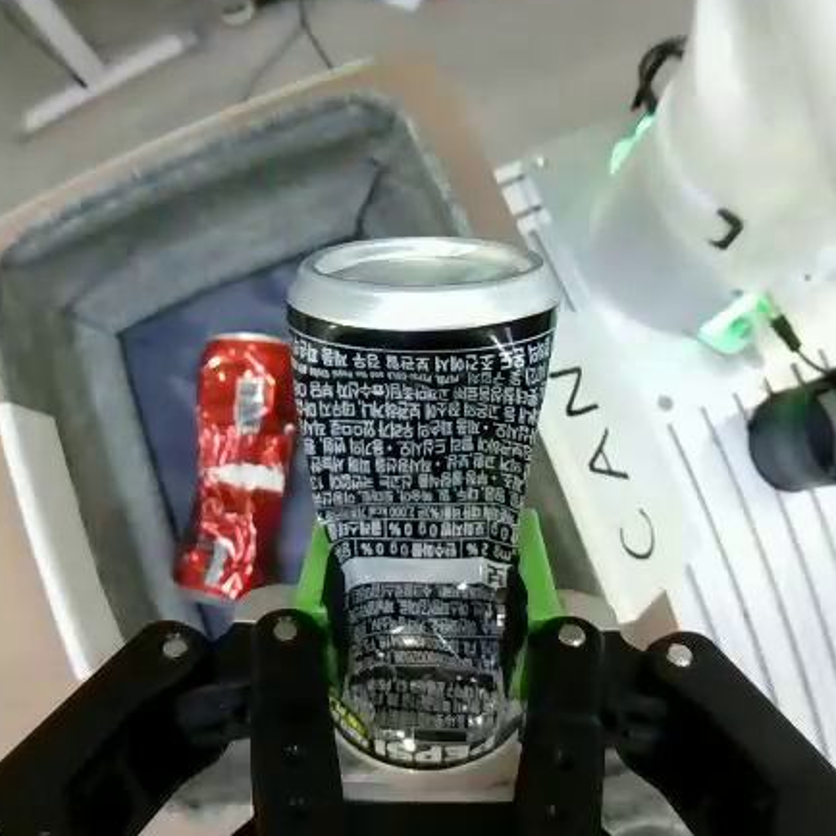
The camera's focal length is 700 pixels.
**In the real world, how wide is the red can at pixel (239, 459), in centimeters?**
4

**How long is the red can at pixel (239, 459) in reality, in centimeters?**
13

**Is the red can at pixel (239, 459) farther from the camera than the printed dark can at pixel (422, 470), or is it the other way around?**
red can

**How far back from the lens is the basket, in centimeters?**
36

